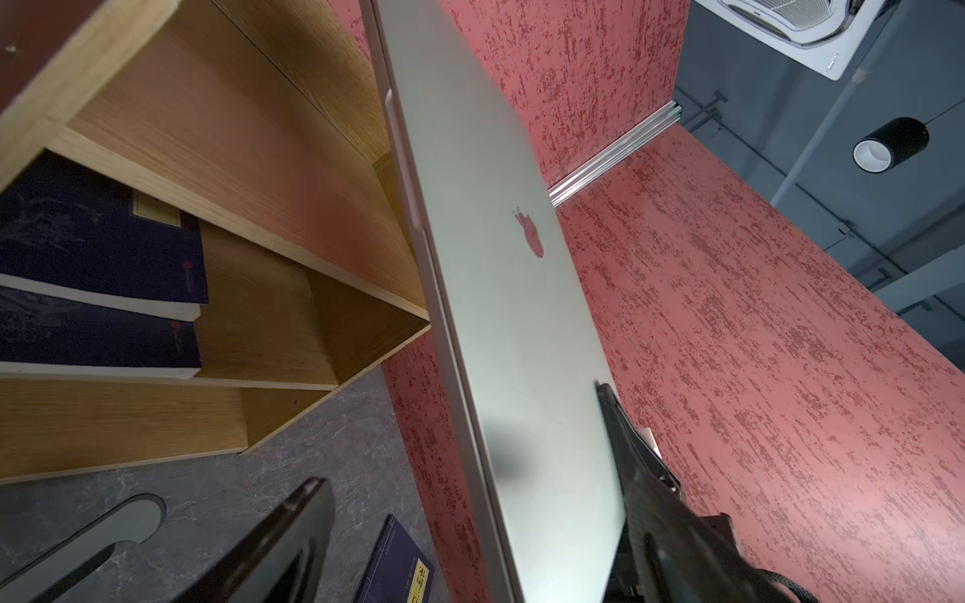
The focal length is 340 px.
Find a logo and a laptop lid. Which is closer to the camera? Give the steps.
Logo: pixel (524, 218), depth ≈ 21.5 cm
Laptop lid: pixel (520, 353), depth ≈ 14.0 cm
Comparison: 14.0 < 21.5
Answer: laptop lid
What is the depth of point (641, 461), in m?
0.20
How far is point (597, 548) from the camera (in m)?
0.14
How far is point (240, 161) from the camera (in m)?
0.20
